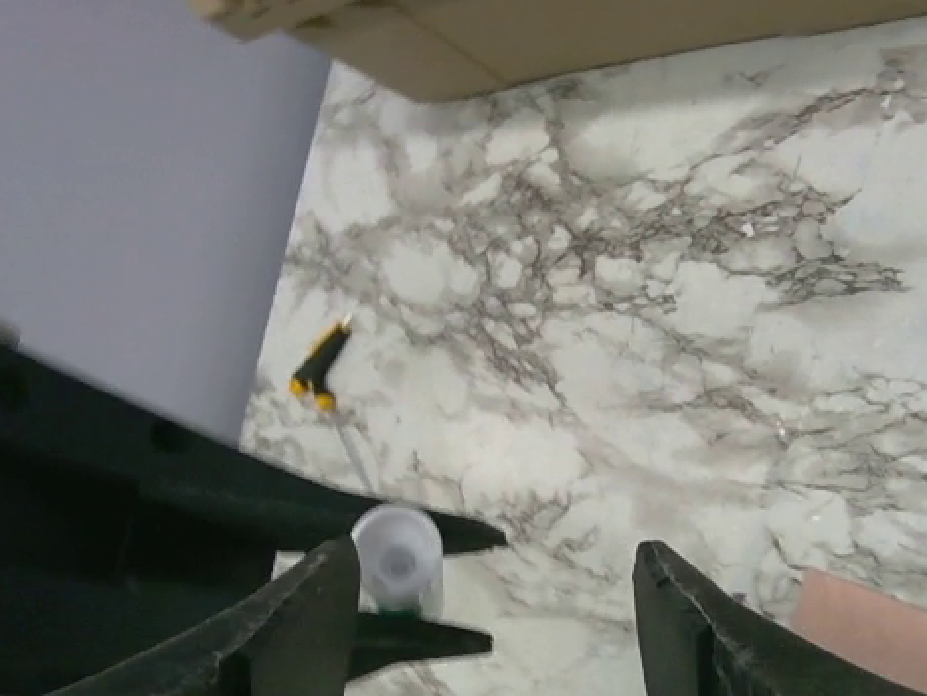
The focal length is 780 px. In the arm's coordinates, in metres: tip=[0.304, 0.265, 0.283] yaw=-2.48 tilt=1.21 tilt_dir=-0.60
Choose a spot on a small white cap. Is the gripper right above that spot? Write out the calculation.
Small white cap: at (396, 540)
Where the gripper would land: (894, 599)
Error right in the image ~ -0.024 m
Error up in the image ~ 0.006 m
Image right, in the arm's axes = (cos(yaw), sin(yaw)) = (cos(-2.48), sin(-2.48)) = (-0.789, -0.614)
Image up, in the arm's axes = (-sin(yaw), cos(yaw)) = (0.614, -0.789)
Move = error right * image right + error up * image up = -0.024 * (-0.789, -0.614) + 0.006 * (0.614, -0.789) = (0.023, 0.010) m
Target = tip + move = (0.304, 0.265) + (0.023, 0.010) = (0.327, 0.275) m
Distance to move = sqrt(0.023**2 + 0.010**2) = 0.025 m
Lined up (within 0.02 m)? 0.025 >= 0.02, so no
